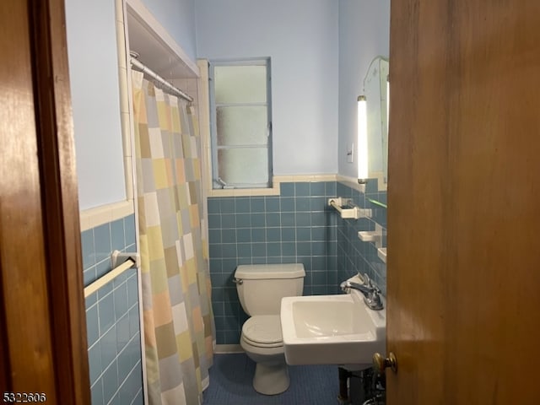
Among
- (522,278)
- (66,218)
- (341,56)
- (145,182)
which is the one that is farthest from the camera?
(341,56)

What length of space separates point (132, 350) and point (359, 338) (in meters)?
0.84

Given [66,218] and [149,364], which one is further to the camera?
[149,364]

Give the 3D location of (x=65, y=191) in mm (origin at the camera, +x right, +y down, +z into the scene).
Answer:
(-333, -19, 576)

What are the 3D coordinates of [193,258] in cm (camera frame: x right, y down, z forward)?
(-45, 33, 208)

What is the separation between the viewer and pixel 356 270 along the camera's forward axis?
77.4 inches

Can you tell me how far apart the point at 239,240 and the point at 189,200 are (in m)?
0.64

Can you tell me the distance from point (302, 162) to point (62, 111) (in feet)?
7.01

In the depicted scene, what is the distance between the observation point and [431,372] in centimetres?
67

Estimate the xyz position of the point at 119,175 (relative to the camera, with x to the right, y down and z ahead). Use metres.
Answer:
(-0.53, -0.09, 1.24)

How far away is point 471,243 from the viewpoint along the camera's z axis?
0.52m

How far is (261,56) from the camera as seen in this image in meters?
2.56

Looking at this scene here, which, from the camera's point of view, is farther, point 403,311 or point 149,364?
point 149,364

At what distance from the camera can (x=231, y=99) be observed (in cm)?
271

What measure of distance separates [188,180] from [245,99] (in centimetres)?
91

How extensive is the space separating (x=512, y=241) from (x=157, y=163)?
148 cm

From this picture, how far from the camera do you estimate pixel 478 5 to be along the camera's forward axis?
494mm

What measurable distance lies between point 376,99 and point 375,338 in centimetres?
99

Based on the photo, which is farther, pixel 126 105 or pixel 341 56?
pixel 341 56

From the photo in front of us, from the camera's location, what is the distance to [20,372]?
19.7 inches

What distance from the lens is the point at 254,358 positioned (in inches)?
84.7

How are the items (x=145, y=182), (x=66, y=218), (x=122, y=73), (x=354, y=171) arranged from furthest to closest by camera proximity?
(x=354, y=171) > (x=145, y=182) > (x=122, y=73) > (x=66, y=218)

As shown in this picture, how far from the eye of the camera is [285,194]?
2.63m
